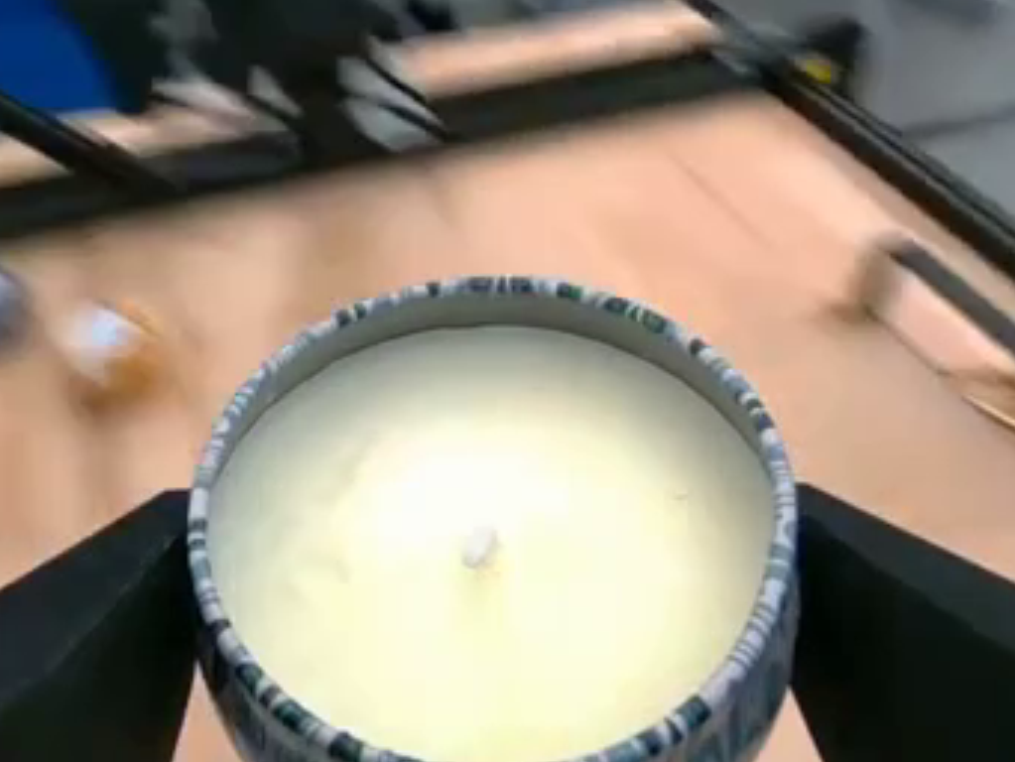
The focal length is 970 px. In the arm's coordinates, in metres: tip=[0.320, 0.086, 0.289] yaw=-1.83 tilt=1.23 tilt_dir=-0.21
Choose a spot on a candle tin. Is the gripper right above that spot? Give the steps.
Candle tin: at (489, 552)
Where the gripper would land: (474, 527)
Error right in the picture ≈ 0.000 m
Error up in the picture ≈ -0.009 m
Picture right, in the arm's axes = (cos(yaw), sin(yaw)) = (cos(-1.83), sin(-1.83)) = (-0.256, -0.967)
Picture up, in the arm's axes = (-sin(yaw), cos(yaw)) = (0.967, -0.256)
Move = error right * picture right + error up * picture up = 0.000 * (-0.256, -0.967) + (-0.009) * (0.967, -0.256) = (-0.009, 0.002) m
Target = tip + move = (0.320, 0.086) + (-0.009, 0.002) = (0.311, 0.088) m
Distance to move = sqrt((-0.009)^2 + 0.002^2) = 0.009 m
Lined up (within 0.02 m)? 0.009 < 0.02, so yes
